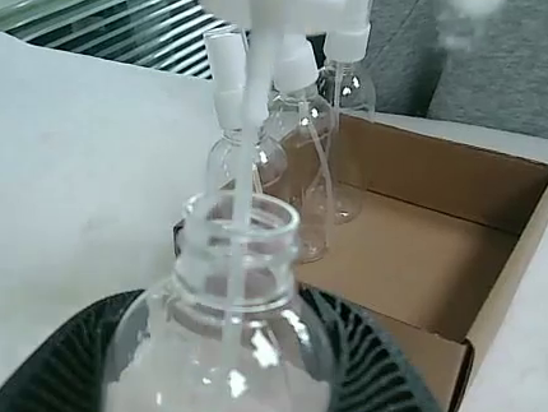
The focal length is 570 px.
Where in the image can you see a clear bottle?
(230, 371)

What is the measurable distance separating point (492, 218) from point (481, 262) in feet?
0.114

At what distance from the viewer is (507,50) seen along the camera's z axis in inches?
16.94

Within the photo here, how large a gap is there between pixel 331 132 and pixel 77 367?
0.249m

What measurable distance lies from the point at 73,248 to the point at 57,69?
340 millimetres

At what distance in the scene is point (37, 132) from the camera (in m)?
0.513

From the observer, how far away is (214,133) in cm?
49.7

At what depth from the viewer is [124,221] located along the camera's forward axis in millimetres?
393

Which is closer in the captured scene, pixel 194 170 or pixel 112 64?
pixel 194 170

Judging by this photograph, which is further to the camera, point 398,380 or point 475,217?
point 475,217

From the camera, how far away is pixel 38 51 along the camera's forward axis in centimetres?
69.2

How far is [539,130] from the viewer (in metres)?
0.450

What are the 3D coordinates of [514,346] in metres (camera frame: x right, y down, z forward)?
(0.118, 0.070, 0.290)

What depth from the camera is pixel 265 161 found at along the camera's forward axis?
28.7 centimetres

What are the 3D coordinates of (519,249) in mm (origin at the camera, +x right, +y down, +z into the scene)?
(114, 21, 277)

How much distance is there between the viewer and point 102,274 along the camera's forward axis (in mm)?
346

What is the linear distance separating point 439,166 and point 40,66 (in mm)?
479

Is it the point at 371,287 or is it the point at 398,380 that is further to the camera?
the point at 371,287
